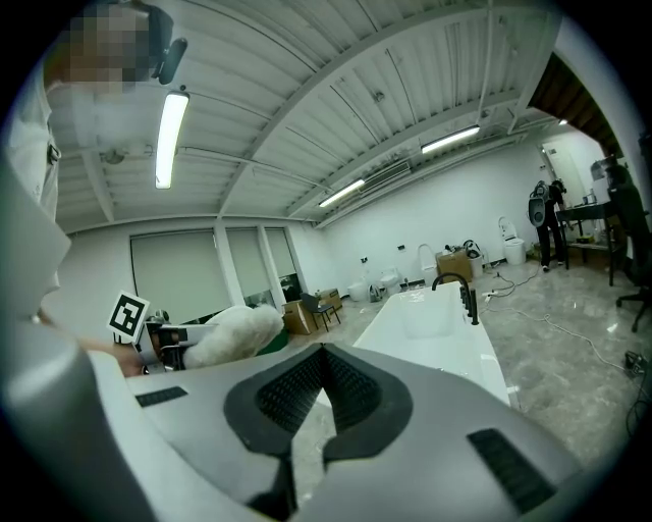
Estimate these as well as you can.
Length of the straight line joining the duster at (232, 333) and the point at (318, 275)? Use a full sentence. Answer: Taking depth into account, the duster at (232, 333) and the point at (318, 275) are 4.07 m apart.
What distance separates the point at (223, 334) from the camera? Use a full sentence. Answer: The distance from the camera to the point at (223, 334) is 0.18 m.
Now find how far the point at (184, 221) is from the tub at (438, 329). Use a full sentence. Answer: The estimated distance from the point at (184, 221) to the tub at (438, 329) is 3.94 m.
